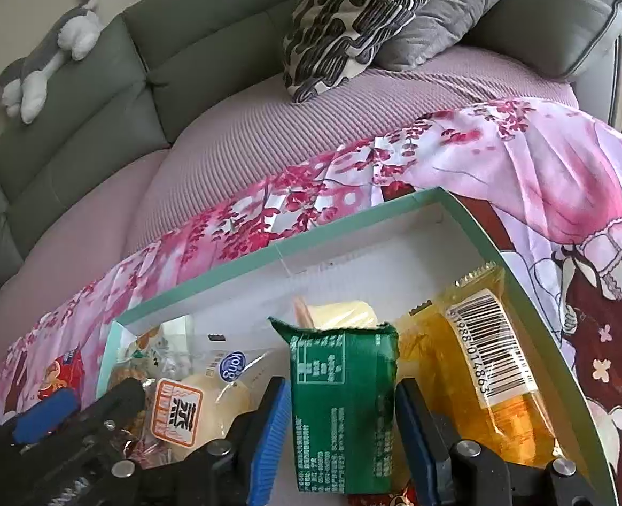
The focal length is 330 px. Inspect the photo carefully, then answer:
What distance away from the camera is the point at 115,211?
61.1cm

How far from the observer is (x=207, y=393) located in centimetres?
14.3

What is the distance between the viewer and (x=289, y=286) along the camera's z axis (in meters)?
0.236

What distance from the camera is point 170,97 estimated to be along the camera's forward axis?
0.811m

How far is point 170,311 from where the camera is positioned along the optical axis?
25.3cm

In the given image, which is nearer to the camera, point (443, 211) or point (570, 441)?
point (570, 441)

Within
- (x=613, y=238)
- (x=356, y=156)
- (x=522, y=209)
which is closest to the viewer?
(x=613, y=238)

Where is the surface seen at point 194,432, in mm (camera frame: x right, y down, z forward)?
(-58, 83, 133)

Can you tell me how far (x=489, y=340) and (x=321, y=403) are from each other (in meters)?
0.066

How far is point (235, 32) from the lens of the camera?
0.753 m

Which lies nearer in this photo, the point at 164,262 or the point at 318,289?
the point at 318,289

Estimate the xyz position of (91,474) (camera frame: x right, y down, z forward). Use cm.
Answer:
(-8.3, 7.5, 7.9)

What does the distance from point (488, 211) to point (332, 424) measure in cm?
19.0

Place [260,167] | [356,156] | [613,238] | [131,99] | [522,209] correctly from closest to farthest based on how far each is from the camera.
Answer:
[613,238] < [522,209] < [356,156] < [260,167] < [131,99]

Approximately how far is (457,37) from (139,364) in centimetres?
62.0

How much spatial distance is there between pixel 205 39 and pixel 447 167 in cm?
85.4

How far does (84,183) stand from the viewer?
2.754 feet

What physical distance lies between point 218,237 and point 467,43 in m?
0.551

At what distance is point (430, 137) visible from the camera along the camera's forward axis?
0.310 meters

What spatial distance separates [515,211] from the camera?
0.207 metres

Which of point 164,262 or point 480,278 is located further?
point 164,262

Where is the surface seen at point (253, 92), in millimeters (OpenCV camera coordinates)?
(-134, -365, 678)

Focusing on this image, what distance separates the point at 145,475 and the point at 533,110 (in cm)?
43.4
